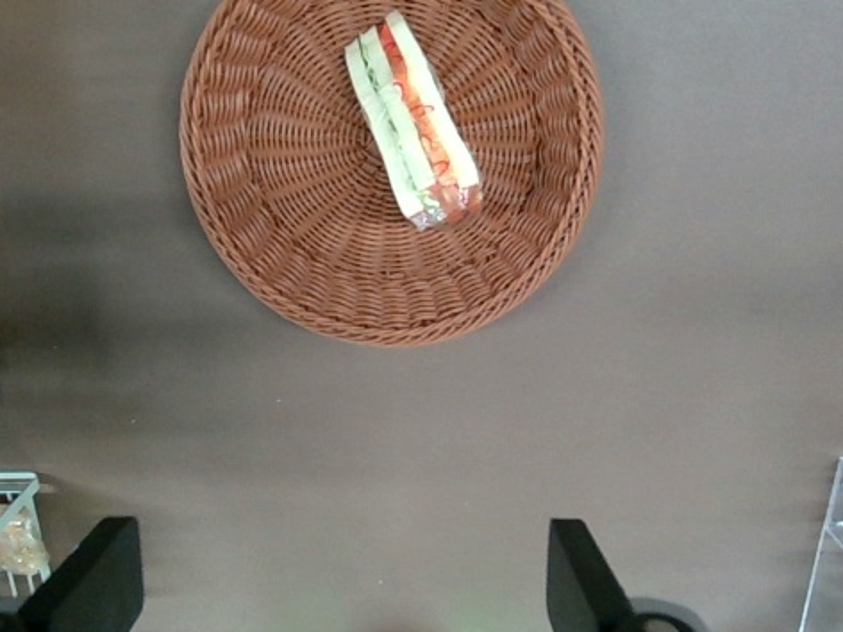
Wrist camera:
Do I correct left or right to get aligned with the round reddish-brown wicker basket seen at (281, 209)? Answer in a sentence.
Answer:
Compared with the jaws, the round reddish-brown wicker basket seen at (281, 209) is off to the left.
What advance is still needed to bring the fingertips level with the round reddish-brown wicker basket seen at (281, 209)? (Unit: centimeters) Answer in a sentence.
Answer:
The remaining forward travel before the fingers are even with the round reddish-brown wicker basket seen at (281, 209) is 39.6 centimeters.
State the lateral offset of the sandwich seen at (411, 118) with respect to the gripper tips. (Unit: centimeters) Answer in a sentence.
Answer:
To line the gripper up with the sandwich seen at (411, 118), it needs to move 2.0 centimeters to the right.
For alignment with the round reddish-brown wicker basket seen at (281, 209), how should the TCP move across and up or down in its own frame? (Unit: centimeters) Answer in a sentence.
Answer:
The alignment correction needed for the round reddish-brown wicker basket seen at (281, 209) in the end effector's frame is 8.0 centimeters to the left and 6.4 centimeters up.
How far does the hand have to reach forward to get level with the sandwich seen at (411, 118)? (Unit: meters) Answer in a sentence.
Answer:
For the fingertips to be even with the sandwich seen at (411, 118), the arm must advance 0.303 meters.
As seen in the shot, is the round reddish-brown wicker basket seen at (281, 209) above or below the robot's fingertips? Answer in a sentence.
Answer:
The round reddish-brown wicker basket seen at (281, 209) appears above the robot's fingertips in the shot.
